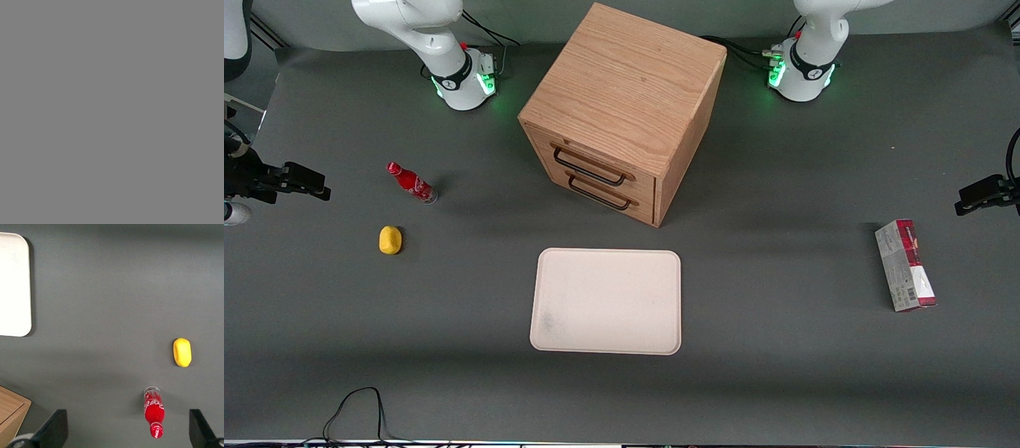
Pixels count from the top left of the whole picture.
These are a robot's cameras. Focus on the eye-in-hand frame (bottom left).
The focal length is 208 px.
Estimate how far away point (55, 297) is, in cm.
56.4
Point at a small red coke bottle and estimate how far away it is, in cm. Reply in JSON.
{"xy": [153, 412], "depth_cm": 49.5}
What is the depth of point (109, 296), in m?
0.565
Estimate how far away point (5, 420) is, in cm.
51.9
